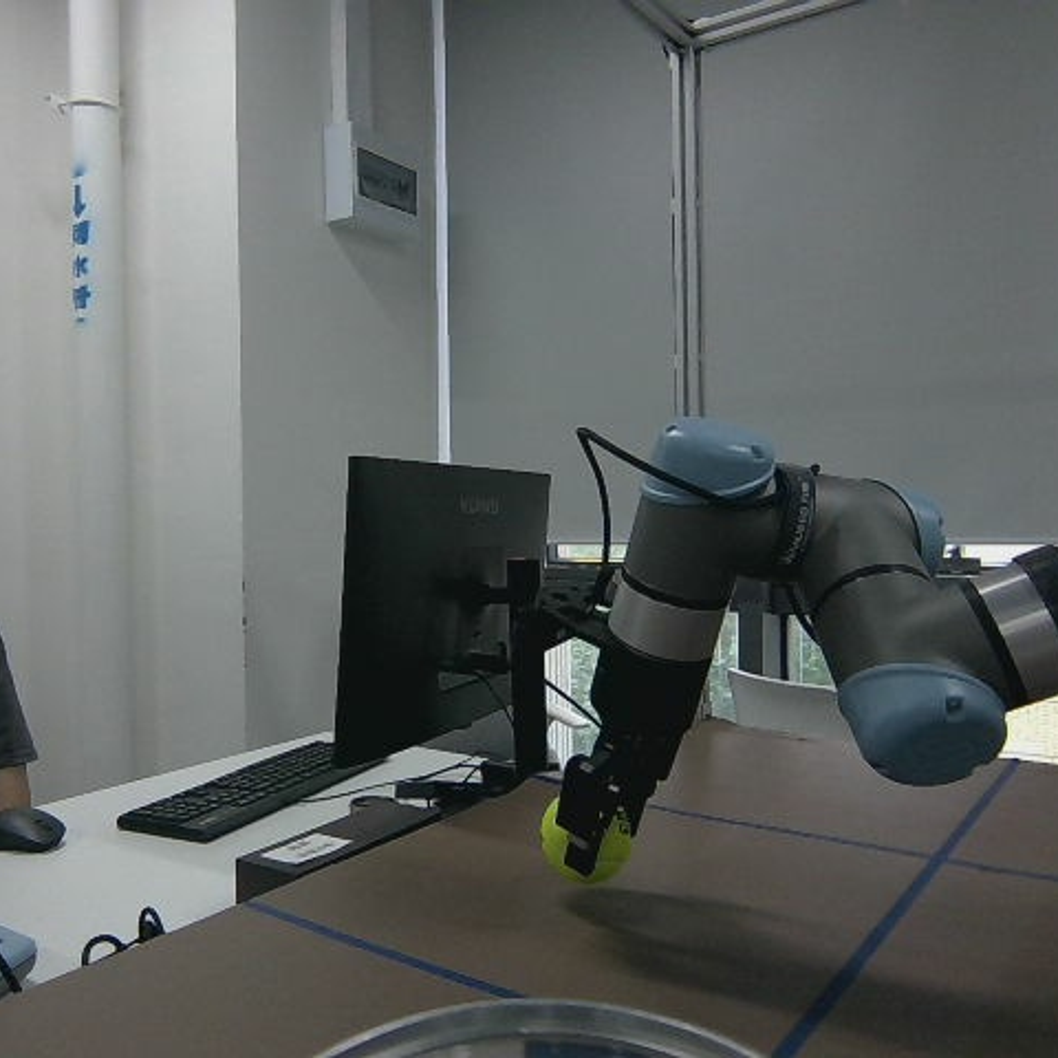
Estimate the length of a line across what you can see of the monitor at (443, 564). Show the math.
Real size ≈ 31.6 cm
Edges: (431, 739), (450, 466)
Size in the image = sqrt((450 - 431)^2 + (739 - 466)^2) = 274 px
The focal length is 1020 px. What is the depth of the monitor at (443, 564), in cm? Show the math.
Distance = focal length * real size / size in the image = 1020 * 31.6 / 274 = 117.6 cm
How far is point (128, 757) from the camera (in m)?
2.60
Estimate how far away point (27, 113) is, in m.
2.52
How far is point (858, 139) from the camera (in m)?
2.00
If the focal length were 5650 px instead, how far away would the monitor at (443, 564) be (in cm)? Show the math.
Distance = focal length * real size / size in the image = 5650 * 31.6 / 274 = 651.6 cm
